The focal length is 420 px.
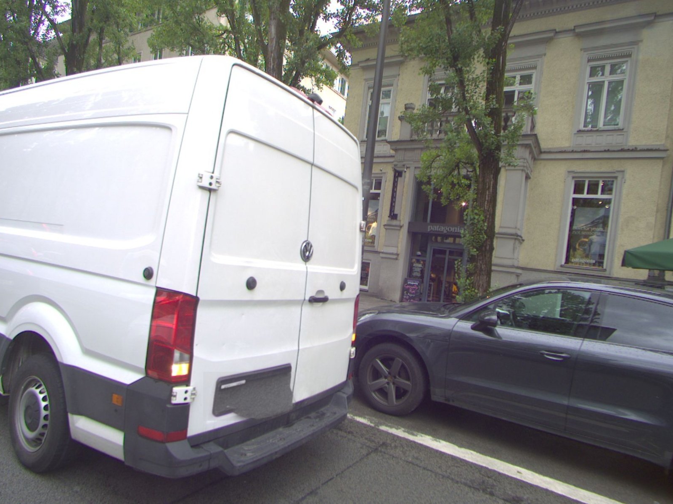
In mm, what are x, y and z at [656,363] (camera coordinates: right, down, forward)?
(2544, 849, 3280)

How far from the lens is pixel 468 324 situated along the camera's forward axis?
405cm

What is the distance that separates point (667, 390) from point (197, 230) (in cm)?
364

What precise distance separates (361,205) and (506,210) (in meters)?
11.0

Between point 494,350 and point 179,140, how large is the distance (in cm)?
319

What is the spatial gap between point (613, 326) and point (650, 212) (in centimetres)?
1158

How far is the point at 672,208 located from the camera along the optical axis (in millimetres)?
12397

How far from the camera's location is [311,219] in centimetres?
277

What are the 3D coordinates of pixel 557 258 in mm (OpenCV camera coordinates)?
(7354, 196, 13796)

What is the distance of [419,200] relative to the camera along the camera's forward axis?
54.1ft

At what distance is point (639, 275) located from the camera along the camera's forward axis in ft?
41.4

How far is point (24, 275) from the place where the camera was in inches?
105

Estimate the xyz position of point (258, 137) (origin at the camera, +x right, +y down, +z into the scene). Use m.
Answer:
(-0.43, -0.61, 2.33)

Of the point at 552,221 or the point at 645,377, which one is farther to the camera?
the point at 552,221

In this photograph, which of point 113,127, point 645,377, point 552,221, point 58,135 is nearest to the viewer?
point 113,127

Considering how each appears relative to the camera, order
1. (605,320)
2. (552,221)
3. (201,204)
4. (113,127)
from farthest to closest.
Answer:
1. (552,221)
2. (605,320)
3. (113,127)
4. (201,204)

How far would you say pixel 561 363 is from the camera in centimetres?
354

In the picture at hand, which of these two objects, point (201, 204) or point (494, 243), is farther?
point (494, 243)

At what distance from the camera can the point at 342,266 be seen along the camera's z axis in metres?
3.16

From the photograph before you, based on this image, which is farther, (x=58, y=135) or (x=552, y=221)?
(x=552, y=221)

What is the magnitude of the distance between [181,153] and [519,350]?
322 centimetres

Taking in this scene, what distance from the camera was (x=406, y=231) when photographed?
14.9 metres

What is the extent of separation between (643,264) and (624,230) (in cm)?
698
